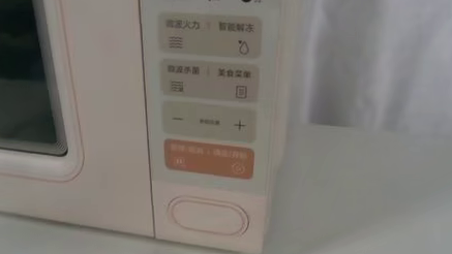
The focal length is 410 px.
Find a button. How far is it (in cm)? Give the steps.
Location: (194, 214)
Opposite edges: (167, 209), (248, 222)
Apparent span = √((248 − 167)² + (222 − 209)²) = 82 px
True span ≈ 5.7 cm
Distance = focal length × true span / apparent span = 410 × 5.7 / 82 = 28.5 cm
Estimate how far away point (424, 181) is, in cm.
40.4
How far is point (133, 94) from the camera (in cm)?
25.3
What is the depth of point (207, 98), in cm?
24.3
